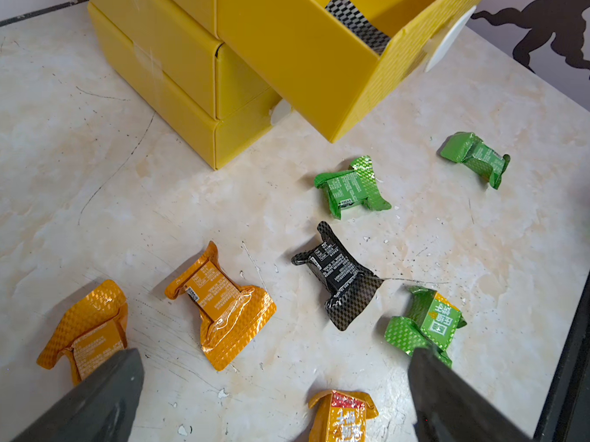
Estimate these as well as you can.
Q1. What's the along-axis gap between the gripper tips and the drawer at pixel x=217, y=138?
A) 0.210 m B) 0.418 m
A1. A

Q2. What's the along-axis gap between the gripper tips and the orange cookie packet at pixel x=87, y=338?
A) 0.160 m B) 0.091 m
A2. B

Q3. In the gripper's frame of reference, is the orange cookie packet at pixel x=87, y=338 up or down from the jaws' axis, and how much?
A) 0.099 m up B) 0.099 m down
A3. B

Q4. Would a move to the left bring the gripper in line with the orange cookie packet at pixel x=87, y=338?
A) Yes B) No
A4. A

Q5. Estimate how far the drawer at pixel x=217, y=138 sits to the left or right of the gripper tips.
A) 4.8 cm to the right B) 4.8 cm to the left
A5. B

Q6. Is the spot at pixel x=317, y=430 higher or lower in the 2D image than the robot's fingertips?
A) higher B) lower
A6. B

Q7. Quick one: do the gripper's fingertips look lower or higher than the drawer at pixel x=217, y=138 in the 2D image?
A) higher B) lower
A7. B

